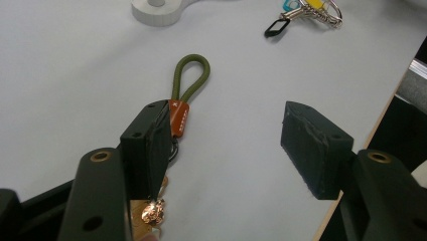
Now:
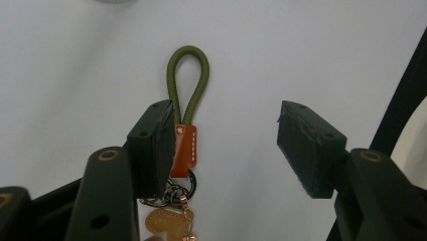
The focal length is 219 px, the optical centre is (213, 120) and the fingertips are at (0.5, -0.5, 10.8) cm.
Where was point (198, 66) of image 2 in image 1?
[201, 69]
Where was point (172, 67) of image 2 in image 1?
[179, 70]
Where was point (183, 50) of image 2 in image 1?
[189, 57]
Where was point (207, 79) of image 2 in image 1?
[207, 78]
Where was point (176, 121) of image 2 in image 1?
[174, 99]
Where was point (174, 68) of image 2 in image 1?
[180, 71]
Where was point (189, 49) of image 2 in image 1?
[195, 57]
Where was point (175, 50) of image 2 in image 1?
[183, 57]
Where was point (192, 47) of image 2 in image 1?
[197, 55]
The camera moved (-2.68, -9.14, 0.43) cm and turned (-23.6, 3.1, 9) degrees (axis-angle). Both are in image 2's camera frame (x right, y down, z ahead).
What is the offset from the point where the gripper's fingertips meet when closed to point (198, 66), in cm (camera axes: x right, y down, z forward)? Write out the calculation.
Same point in image 1: (201, 69)
Lens distortion: small
Corrected for the turn = (201, 69) rotated by (23.6, -3.1, -9) degrees = (167, -39)
Disparity in y = -39 - 66 = -105 px
Pixels from centre = -39 - 120 = -159 px
Depth = (focal length * move down - pixels from centre * move ahead) / disparity = (219 * (-9.14) - (-159) * 0.43) / (-105) = (-2001.66 - (-68.37)) / (-105) = -1933.29 / (-105) = 18.4 cm
Right of the camera = (x - centre x) * depth / focal length = (198 - 213) * 18.4 / 219 = -1.3 cm
Down from the camera = (y - centre y) * depth / focal length = (66 - 120) * 18.4 / 219 = -4.5 cm
From the fingertips = (right, down, depth) - fingertips = (-1.3, -4.5, 18.4) - (0.5, -0.5, 10.8) = (-1.8, -4.0, 7.6) cm
Between the fingers? no
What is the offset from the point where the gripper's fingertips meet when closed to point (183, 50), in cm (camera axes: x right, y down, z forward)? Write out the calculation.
Same point in image 1: (189, 57)
Lens distortion: small
Corrected for the turn = (189, 57) rotated by (23.6, -3.1, -9) degrees = (149, -55)
Disparity in y = -55 - 50 = -105 px
Pixels from centre = -55 - 120 = -175 px
Depth = (focal length * move down - pixels from centre * move ahead) / disparity = (219 * (-9.14) - (-175) * 0.43) / (-105) = (-2001.66 - (-75.25)) / (-105) = -1926.41 / (-105) = 18.3 cm
Right of the camera = (x - centre x) * depth / focal length = (183 - 213) * 18.3 / 219 = -2.5 cm
Down from the camera = (y - centre y) * depth / focal length = (50 - 120) * 18.3 / 219 = -5.8 cm
From the fingertips = (right, down, depth) - fingertips = (-2.5, -5.8, 18.3) - (0.5, -0.5, 10.8) = (-3.0, -5.3, 7.5) cm
Between the fingers? no
